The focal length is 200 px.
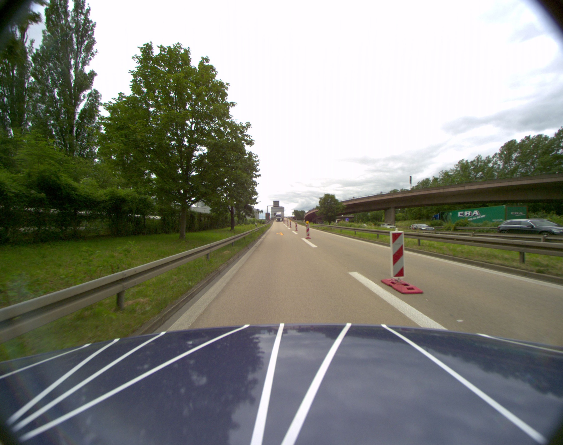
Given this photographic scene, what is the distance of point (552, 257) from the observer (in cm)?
483

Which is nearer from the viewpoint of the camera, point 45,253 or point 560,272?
point 560,272

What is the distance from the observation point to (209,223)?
2786cm

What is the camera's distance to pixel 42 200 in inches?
324

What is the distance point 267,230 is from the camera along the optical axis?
105 ft

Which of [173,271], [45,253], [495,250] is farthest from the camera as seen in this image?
[45,253]

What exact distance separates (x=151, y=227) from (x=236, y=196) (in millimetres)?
9245

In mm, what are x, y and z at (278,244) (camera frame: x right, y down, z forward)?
(-326, 1464, 14542)

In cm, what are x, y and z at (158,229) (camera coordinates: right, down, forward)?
(-1052, 40, 1675)

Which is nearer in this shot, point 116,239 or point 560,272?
point 560,272

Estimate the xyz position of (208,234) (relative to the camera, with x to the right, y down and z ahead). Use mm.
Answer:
(-7057, 974, 18809)

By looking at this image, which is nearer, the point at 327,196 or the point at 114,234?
the point at 114,234

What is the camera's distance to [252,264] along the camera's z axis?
7983 mm

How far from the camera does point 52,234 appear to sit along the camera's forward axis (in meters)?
9.16

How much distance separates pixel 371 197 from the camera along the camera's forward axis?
49360 millimetres

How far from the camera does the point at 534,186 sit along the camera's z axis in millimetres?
34271

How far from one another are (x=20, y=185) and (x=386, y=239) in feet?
60.6

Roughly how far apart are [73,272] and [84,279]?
0.57 metres

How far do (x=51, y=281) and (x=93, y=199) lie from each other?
844cm

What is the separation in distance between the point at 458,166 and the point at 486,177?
1202cm

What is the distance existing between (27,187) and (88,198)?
215 centimetres

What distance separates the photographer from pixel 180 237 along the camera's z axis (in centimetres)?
1552

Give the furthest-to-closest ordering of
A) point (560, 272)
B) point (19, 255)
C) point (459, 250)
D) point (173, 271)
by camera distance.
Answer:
point (459, 250) > point (19, 255) > point (560, 272) > point (173, 271)
